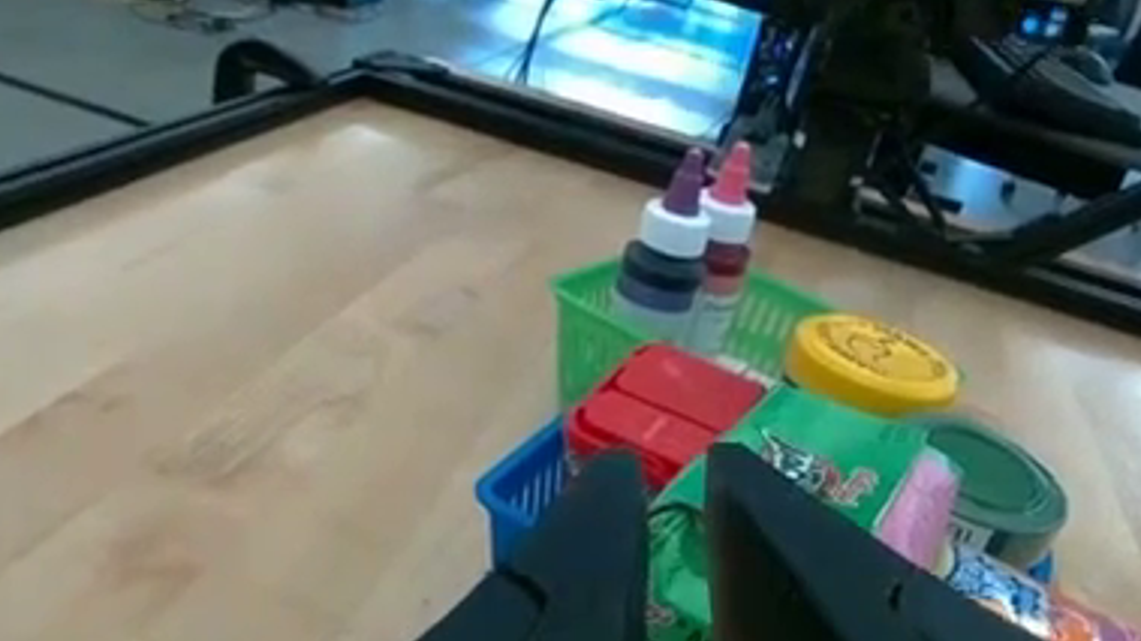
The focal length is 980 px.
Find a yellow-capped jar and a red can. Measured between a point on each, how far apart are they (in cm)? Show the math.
Yellow-capped jar: pixel (859, 362), depth ≈ 26.4 cm
Red can: pixel (672, 401), depth ≈ 27.9 cm
Gap in the image plane ≈ 5.1 cm
Depth gap = 27.9 − 26.4 = 1.5 cm
Total distance = √(gap in the image plane² + depth gap²) = √(5.1² + 1.5²) = 5.3 cm
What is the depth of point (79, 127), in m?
2.782
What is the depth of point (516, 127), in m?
0.748
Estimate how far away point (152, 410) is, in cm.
36.0
